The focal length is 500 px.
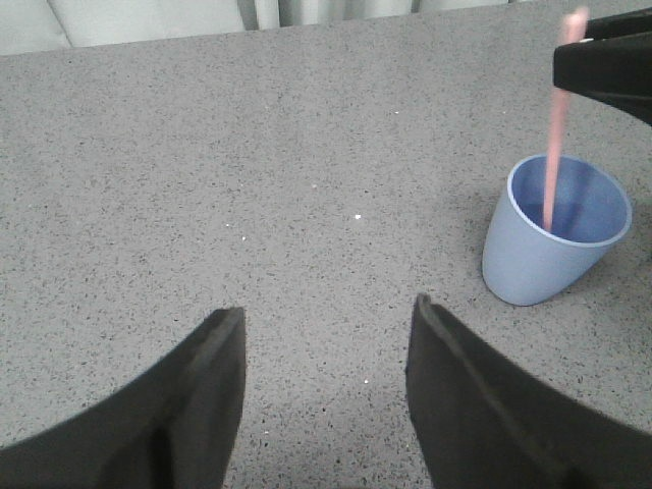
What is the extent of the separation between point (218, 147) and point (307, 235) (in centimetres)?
13.7

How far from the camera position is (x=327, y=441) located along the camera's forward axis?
1.088 feet

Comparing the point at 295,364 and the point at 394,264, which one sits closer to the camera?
the point at 295,364

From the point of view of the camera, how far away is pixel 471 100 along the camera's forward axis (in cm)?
54.4

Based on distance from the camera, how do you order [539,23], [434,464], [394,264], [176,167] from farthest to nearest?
[539,23], [176,167], [394,264], [434,464]

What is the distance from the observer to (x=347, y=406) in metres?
0.34

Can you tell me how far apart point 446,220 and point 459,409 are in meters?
0.37

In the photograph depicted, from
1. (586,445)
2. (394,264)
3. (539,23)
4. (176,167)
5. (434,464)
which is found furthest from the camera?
(539,23)

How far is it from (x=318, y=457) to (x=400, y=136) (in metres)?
0.31

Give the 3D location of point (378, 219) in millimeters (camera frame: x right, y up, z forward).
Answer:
(46, 2, 443)

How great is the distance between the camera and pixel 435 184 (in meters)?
0.47

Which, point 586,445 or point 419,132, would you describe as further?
point 419,132

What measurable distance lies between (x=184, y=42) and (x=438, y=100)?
0.988ft

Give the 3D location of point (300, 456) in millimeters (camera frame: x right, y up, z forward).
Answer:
(-17, -152, 325)

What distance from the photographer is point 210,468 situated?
0.09 m

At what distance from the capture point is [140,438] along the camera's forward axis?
0.07 metres

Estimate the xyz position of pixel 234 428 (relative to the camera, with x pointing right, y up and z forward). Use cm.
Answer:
(-2.0, -4.4, 10.7)

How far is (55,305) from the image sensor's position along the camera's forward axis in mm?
384

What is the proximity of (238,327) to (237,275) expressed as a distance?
0.979 ft

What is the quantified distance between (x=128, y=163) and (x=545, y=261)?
36.8 cm

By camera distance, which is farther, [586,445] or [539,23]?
[539,23]

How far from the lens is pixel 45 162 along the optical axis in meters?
0.47

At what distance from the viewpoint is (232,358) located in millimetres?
105
